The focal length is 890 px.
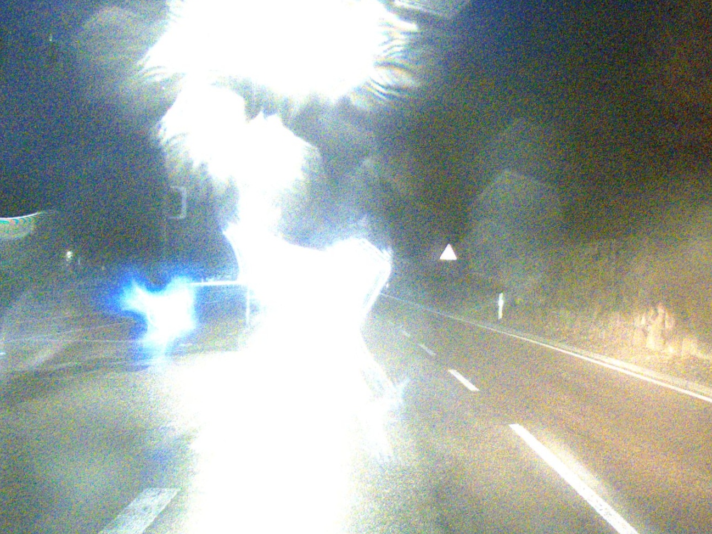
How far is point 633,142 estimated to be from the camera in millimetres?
30041

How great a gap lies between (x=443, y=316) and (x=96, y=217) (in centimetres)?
2839

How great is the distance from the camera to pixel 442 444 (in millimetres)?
8417

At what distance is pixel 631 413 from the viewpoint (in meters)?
10.2

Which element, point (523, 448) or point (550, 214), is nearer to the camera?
point (523, 448)

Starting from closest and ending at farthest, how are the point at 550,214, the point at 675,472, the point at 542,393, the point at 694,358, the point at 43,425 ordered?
the point at 675,472 → the point at 43,425 → the point at 542,393 → the point at 694,358 → the point at 550,214

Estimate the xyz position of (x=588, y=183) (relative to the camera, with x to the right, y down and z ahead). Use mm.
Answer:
(9344, -3199, 35230)

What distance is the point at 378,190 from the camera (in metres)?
45.2

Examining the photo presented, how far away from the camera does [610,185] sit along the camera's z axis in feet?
106

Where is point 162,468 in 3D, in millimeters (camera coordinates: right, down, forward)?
(-1573, 1568, 7306)

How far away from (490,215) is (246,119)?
1057 inches

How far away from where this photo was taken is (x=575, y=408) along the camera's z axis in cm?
1092

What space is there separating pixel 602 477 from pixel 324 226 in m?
20.6

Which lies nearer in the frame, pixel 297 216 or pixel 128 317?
pixel 128 317

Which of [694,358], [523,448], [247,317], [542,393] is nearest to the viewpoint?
[523,448]

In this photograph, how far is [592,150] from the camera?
32319mm

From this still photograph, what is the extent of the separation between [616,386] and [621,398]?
3.95 feet

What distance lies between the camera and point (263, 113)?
2664 centimetres

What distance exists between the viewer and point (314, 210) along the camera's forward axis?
26.9 m

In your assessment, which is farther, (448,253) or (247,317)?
(448,253)

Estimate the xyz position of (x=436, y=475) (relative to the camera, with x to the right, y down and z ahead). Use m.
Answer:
(0.67, 1.66, 7.33)

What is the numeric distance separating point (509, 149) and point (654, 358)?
107 ft

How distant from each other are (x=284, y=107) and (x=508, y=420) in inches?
721
